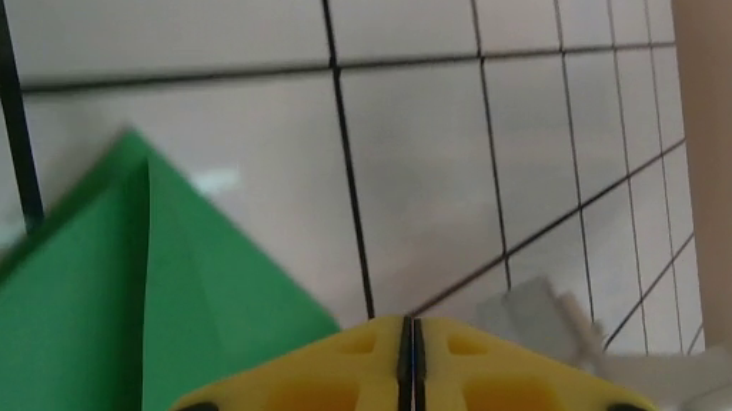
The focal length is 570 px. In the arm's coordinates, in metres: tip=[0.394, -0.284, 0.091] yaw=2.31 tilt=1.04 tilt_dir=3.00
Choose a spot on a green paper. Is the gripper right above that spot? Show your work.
Green paper: at (137, 298)
Where the gripper would land: (156, 295)
Gap right in the image ~ -0.004 m
Gap up in the image ~ 0.000 m
Image right, in the arm's axes = (cos(yaw), sin(yaw)) = (cos(2.31), sin(2.31)) = (-0.674, 0.739)
Image up, in the arm's axes = (-sin(yaw), cos(yaw)) = (-0.739, -0.674)
Move = gap right * image right + gap up * image up = -0.004 * (-0.674, 0.739) + 0.000 * (-0.739, -0.674) = (0.003, -0.003) m
Target = tip + move = (0.394, -0.284) + (0.003, -0.003) = (0.397, -0.287) m
Length of the move = sqrt(0.003**2 + (-0.003)**2) = 0.004 m
Lined up (within 0.02 m)? 0.004 < 0.02, so yes
